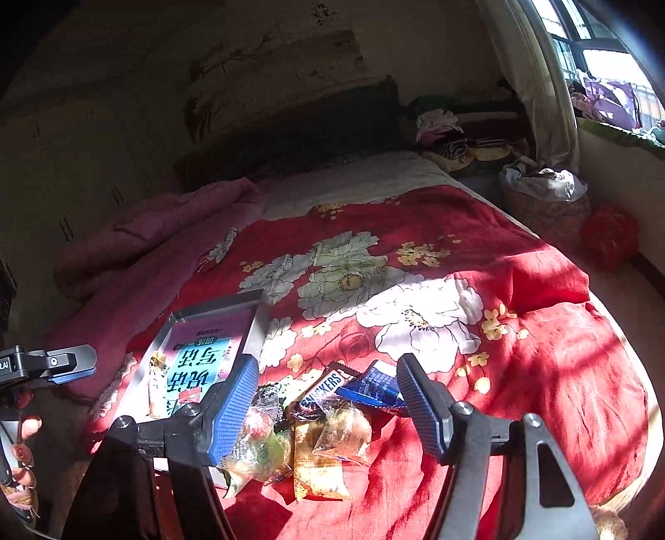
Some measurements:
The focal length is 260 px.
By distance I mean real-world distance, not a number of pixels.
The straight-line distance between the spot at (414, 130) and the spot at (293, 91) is 1.13m.
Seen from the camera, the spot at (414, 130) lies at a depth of 1.42m.
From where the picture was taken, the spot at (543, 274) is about 0.23m away.
